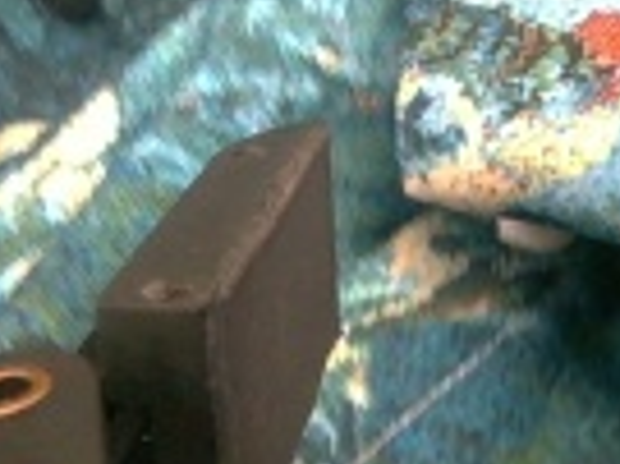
1. Tell me if the point at 254,277 is beyond 2 in from the camera.
Yes.
2. Compared to the point at 273,264, how much farther from the lens is the point at 89,75 (inches)? No need to be exact.
Roughly 4 in.
3. how far is the point at 254,277 from the point at 89,75 in real life
[inches] No need to be exact.
Roughly 4 in.
4. Of the point at 6,222 and the point at 176,388, which sits deeper in the scene?
The point at 6,222.
